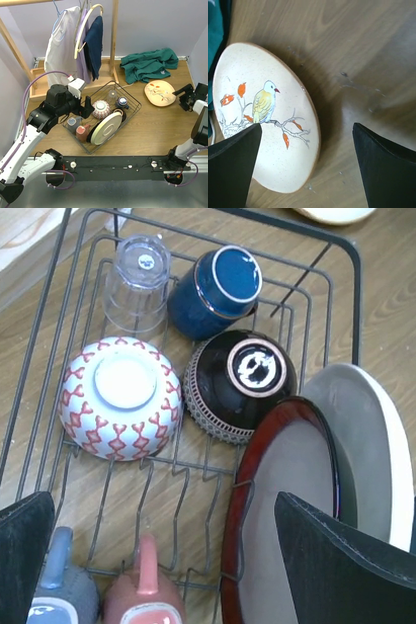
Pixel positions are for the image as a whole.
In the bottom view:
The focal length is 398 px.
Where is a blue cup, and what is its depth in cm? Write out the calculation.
Position in the image: (212, 292)
Edges: (170, 317), (258, 265)
Span in the image = √((258 − 170)² + (317 − 265)²) = 102 px
Actual span ≈ 9.3 cm
Distance from the camera = focal length × actual span ÷ span in the image = 398 × 9.3 ÷ 102 = 36.3 cm
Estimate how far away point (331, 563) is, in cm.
9.5
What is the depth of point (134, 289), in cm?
33.2
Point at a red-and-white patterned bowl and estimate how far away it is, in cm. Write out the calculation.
Position in the image: (122, 400)
Edges: (120, 337), (120, 459)
Span in the image = 459 − 337 = 122 px
Actual span ≈ 10.7 cm
Distance from the camera = focal length × actual span ÷ span in the image = 398 × 10.7 ÷ 122 = 34.9 cm
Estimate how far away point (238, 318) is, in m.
0.35
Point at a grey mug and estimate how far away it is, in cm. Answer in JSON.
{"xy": [56, 613], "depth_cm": 25.5}
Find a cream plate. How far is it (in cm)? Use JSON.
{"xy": [374, 456], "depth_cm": 20.5}
